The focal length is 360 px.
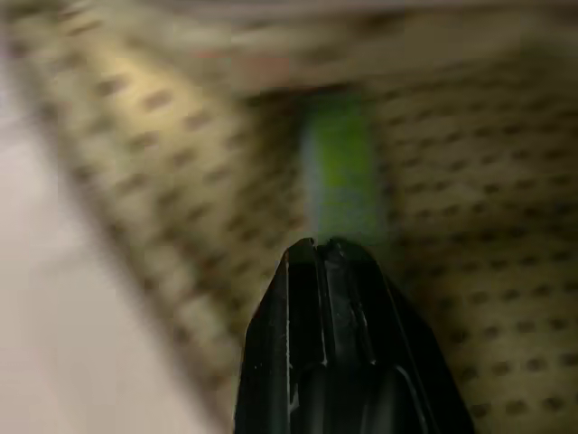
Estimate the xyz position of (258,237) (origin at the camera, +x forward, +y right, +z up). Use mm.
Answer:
(110, -8, -6)

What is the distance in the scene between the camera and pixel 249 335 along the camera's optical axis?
65 mm

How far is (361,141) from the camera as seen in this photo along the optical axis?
108 millimetres

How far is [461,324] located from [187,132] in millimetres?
104

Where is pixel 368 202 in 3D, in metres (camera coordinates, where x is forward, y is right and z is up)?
(0.102, 0.024, 0.004)

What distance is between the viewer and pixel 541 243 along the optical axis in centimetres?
11.2

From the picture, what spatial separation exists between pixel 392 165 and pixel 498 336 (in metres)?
0.060

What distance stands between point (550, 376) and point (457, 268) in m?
0.037

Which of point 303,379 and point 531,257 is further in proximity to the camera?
point 531,257

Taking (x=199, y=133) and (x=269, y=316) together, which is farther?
(x=199, y=133)

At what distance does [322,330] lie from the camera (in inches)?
2.46

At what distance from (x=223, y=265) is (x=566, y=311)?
0.338 feet

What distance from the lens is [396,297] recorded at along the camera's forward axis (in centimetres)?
6.8

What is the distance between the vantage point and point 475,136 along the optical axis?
4.86 inches

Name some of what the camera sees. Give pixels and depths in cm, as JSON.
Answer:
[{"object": "green marker", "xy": [341, 167], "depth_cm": 10.5}]

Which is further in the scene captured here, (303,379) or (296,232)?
(296,232)

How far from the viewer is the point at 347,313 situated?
0.066 metres

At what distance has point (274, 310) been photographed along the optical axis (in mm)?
68
